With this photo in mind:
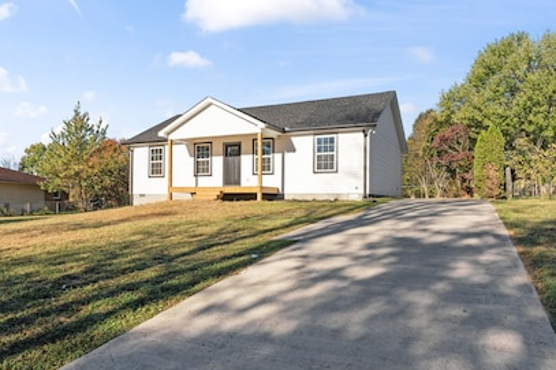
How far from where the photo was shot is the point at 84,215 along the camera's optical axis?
16332 millimetres

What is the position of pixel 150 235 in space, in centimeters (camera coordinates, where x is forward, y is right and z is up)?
(920, -286, -114)

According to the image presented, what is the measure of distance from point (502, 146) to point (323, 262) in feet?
71.7

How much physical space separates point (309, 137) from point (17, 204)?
25248 mm

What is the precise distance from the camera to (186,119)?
720 inches

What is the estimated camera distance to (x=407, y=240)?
7239 millimetres

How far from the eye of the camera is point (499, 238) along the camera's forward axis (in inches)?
287

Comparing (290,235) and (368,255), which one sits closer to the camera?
(368,255)

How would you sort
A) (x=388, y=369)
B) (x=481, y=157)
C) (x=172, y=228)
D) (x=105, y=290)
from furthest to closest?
(x=481, y=157) > (x=172, y=228) > (x=105, y=290) > (x=388, y=369)

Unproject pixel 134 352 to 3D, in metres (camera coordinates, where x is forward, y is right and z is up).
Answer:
(3.20, -1.13, -1.32)

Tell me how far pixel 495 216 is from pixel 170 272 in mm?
8049

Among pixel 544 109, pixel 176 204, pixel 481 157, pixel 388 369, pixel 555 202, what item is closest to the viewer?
pixel 388 369

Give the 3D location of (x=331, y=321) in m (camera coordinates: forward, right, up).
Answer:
(3.79, 0.47, -1.23)

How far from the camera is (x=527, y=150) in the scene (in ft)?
95.1

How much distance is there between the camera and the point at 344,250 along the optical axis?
21.8 feet

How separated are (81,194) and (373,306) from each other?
2780 centimetres

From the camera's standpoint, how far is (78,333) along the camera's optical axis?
3533 mm

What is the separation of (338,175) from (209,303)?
13.3 meters

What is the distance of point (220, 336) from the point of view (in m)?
3.51

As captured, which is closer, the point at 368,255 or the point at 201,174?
the point at 368,255

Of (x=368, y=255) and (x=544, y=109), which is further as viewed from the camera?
(x=544, y=109)

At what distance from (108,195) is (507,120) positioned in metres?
28.6

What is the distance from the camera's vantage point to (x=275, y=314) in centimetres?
399
